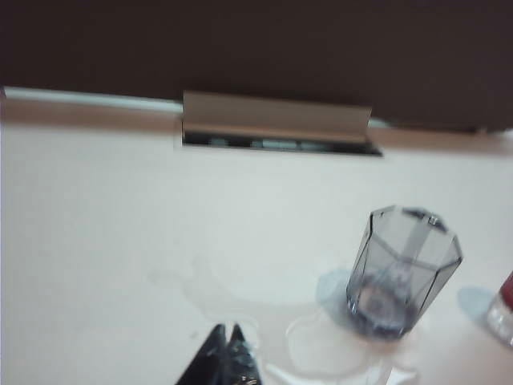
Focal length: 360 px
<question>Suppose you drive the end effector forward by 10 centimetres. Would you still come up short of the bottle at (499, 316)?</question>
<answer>Yes</answer>
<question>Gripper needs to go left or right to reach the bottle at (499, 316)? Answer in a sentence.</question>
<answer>Aligning the TCP with the bottle at (499, 316) requires a shift to the right.</answer>
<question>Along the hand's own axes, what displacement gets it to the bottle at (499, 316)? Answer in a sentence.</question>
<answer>You'd move 26.5 centimetres to the right, 23.1 centimetres down and 22.2 centimetres forward.</answer>
